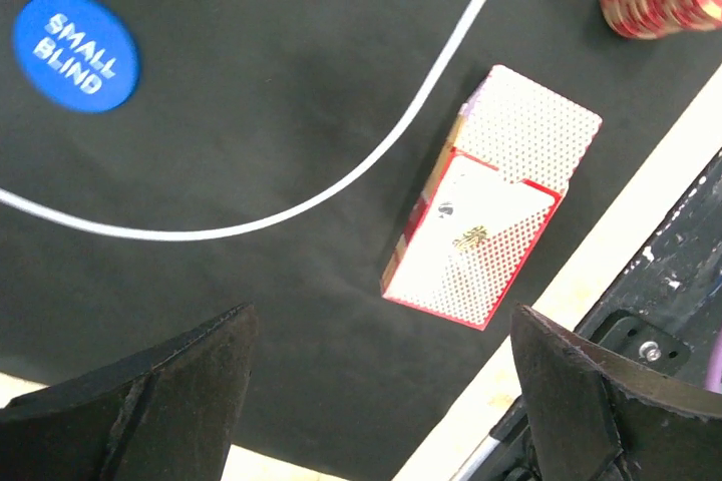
approach-axis distance from the fingertips to the blue disc at pixel (73, 44): 11.1 centimetres
L/R of the blue disc at pixel (73, 44) w.r.t. gripper: Left
